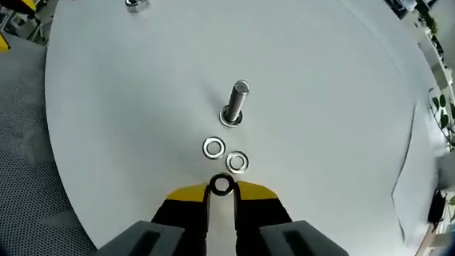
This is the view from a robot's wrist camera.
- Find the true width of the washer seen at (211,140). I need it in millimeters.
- The washer seen at (211,140) is roughly 19 mm across.
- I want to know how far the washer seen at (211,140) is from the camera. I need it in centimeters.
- The range from the camera to the washer seen at (211,140) is 14.3 cm.
